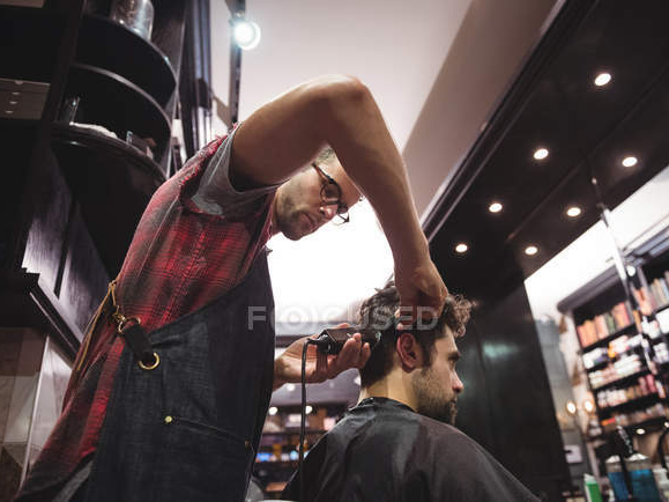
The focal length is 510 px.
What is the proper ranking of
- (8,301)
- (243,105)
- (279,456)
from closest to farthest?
1. (8,301)
2. (243,105)
3. (279,456)

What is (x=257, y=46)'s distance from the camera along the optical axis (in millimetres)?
3408

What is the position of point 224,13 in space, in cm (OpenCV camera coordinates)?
(-69, -150, 324)

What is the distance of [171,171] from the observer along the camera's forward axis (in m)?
4.09

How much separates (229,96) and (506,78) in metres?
2.03

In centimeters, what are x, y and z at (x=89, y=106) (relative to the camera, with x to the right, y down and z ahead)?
(-109, -64, 228)

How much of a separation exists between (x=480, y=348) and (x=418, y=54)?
2.81m

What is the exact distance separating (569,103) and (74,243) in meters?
2.71

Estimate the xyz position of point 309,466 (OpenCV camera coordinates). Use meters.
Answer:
(-0.07, 0.63, 1.48)

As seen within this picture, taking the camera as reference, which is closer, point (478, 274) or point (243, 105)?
point (243, 105)

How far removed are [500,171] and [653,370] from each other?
1.66 metres

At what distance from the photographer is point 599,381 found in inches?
283

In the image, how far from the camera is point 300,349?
1.43 metres

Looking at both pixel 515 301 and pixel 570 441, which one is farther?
pixel 570 441

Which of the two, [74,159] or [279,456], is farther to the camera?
[279,456]

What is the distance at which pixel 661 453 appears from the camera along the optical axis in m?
2.91

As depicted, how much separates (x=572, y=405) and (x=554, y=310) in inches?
57.7

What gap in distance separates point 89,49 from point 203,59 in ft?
4.27

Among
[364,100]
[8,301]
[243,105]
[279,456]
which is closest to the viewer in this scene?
[364,100]

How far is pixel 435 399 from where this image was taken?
5.09ft

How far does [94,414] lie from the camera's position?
0.80 m

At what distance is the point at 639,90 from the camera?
2852mm

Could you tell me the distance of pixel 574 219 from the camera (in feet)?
13.4
